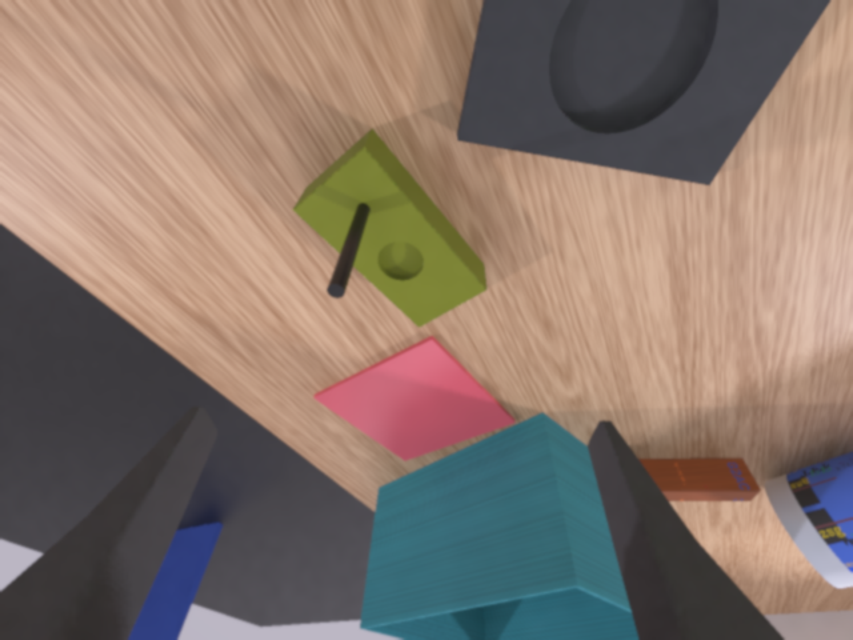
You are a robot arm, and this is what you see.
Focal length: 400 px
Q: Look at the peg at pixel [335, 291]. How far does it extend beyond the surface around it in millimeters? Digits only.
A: 49
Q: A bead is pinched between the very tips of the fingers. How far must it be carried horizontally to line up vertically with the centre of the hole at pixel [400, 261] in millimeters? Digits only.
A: 8
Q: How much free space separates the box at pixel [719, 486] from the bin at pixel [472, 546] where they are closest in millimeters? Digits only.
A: 4
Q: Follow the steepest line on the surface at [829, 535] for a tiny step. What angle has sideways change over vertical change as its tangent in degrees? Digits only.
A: 27
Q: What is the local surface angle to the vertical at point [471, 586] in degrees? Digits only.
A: 0
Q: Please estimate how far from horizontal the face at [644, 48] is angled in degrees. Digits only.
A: 0
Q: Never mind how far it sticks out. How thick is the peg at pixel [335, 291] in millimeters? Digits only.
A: 5
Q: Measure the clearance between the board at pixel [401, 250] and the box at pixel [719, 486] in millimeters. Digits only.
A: 207
